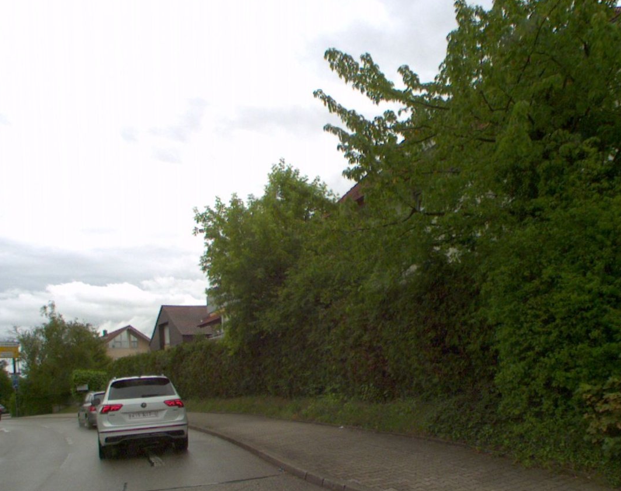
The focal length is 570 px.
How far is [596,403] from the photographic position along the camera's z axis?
23.0 ft

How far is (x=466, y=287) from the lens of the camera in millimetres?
9275

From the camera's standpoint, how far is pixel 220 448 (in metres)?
11.6

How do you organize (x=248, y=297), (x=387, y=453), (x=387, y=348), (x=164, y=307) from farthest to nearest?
(x=164, y=307), (x=248, y=297), (x=387, y=348), (x=387, y=453)

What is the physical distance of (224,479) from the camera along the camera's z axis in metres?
7.67

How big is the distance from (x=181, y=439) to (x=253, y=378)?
10345 millimetres

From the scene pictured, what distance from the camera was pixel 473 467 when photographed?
6.90m

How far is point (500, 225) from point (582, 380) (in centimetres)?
221

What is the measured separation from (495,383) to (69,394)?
51.4 metres

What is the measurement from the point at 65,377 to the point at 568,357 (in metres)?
52.9

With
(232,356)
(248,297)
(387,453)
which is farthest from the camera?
(232,356)

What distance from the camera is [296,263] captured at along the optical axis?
18104mm

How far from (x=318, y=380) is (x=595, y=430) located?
35.0 ft

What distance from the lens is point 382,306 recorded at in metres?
12.2

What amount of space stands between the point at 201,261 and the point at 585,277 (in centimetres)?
1661

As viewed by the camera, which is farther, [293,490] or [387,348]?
[387,348]

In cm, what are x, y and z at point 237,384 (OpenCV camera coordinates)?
(-297, 554, 2243)

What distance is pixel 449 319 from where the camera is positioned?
9.39 m

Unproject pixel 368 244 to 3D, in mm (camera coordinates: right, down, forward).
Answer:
(1136, 14, 11395)

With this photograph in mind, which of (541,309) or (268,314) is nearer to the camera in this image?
(541,309)

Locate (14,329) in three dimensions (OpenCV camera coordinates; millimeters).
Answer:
(-29946, 8372, 57050)

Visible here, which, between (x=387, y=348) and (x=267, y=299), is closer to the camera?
(x=387, y=348)

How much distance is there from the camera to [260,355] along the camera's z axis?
20.8 m
